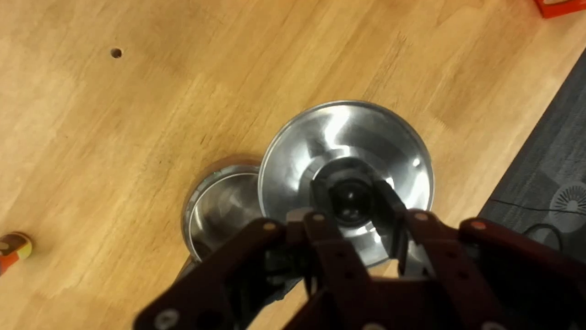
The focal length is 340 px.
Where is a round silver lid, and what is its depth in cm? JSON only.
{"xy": [344, 129], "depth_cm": 17.7}
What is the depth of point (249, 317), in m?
0.105
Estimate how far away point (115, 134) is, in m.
0.324
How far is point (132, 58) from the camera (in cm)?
31.6
